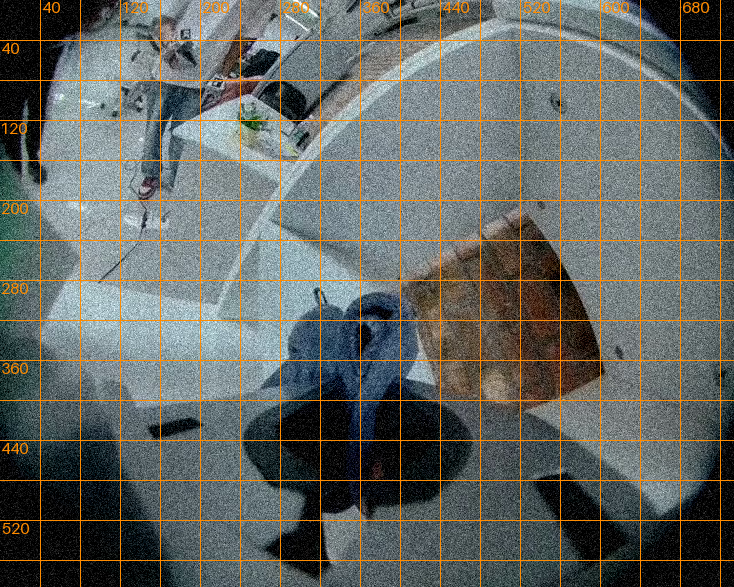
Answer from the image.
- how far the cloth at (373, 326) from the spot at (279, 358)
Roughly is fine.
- 69 millimetres.
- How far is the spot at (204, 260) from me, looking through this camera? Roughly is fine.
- 872 millimetres.
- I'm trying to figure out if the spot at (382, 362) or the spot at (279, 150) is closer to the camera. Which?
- The spot at (382, 362).
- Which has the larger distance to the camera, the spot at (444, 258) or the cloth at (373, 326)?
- The spot at (444, 258).
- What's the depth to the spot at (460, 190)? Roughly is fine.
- 152 millimetres.
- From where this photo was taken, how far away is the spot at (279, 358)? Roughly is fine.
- 102 millimetres.
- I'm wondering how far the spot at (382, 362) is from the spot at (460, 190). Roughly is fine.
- 180 millimetres.
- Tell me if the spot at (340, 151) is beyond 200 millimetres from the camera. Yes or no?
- No.
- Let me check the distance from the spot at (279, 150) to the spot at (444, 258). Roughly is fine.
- 1004 millimetres.
